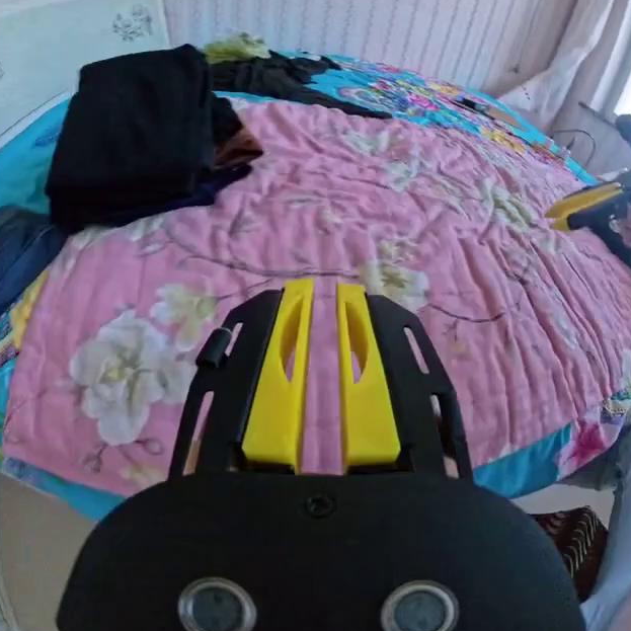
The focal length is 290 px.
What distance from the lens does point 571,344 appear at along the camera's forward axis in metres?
0.396

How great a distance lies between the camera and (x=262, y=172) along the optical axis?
1.705 feet

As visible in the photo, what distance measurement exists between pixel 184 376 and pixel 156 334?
63mm

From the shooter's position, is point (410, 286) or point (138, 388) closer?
point (138, 388)

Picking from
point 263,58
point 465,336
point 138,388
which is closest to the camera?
point 138,388

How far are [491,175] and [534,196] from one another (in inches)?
6.51

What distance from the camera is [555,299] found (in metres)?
0.456

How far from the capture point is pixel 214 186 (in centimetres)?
46.3

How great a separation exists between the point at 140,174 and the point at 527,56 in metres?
3.125

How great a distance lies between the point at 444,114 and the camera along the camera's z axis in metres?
1.026

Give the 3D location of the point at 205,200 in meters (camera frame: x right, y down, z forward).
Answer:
(-0.194, -0.195, 0.448)

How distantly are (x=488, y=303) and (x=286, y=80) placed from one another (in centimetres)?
112.8

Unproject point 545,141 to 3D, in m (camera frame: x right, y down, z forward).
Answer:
(1.332, -0.970, 1.110)

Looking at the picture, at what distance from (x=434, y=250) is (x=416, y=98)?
1210 millimetres

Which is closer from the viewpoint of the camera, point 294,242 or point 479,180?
point 294,242

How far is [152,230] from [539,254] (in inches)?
30.96

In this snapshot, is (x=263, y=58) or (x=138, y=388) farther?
(x=263, y=58)

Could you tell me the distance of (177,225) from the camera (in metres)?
0.410

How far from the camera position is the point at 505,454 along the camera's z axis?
1.016 feet

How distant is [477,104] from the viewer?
1.237 metres

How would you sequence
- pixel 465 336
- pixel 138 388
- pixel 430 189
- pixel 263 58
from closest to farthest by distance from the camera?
pixel 138 388 < pixel 465 336 < pixel 430 189 < pixel 263 58

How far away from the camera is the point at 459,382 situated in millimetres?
337

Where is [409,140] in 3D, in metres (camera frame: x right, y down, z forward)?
(0.278, -0.514, 0.714)
